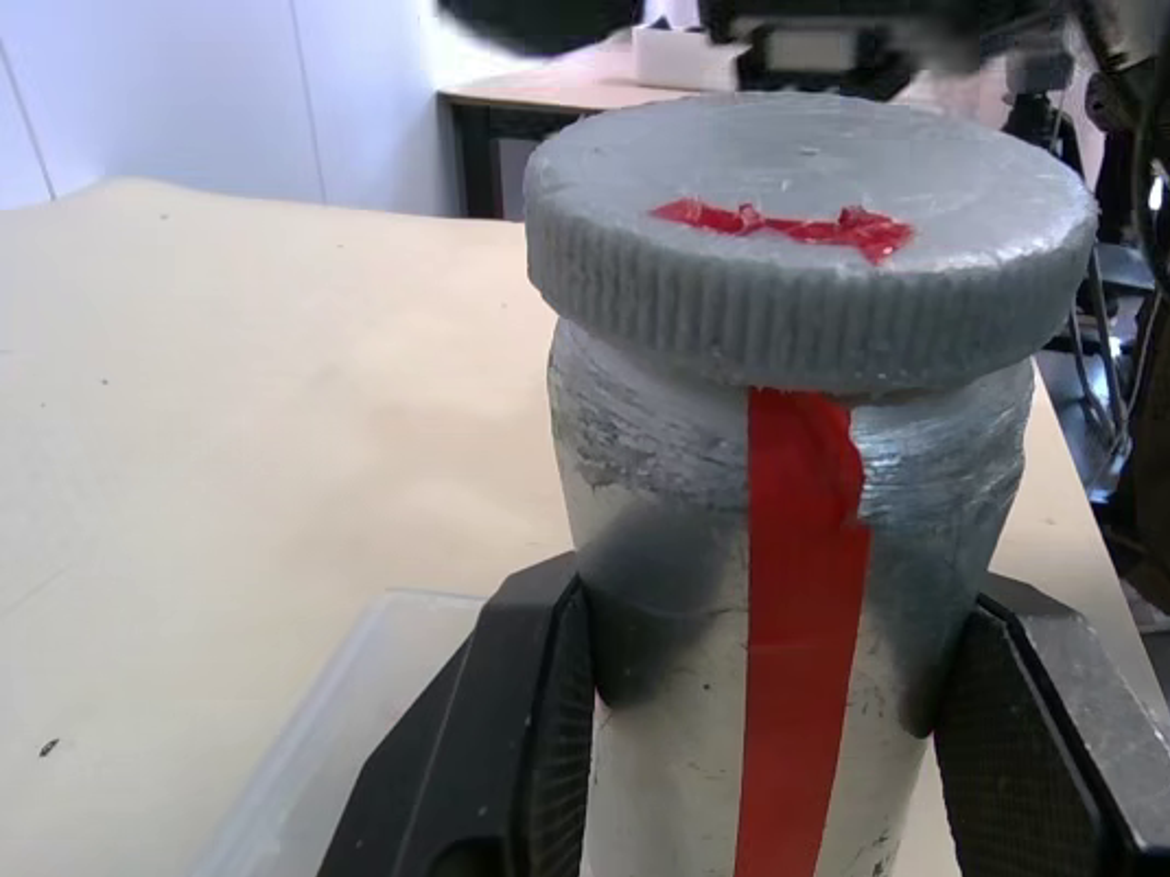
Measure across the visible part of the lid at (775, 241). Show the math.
Actual size: about 4.3 cm
Endpoints: (528, 233), (1085, 253)
Size in the image = sqrt((1085 - 528)^2 + (253 - 233)^2) = 557 px
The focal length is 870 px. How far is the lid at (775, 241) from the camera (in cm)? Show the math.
Distance from the camera = focal length * actual size / size in the image = 870 * 4.3 / 557 = 6.7 cm
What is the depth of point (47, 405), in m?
0.431
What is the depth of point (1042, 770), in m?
0.068
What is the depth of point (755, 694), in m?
0.077
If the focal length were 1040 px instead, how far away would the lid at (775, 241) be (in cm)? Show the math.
Distance from the camera = focal length * actual size / size in the image = 1040 * 4.3 / 557 = 8.0 cm
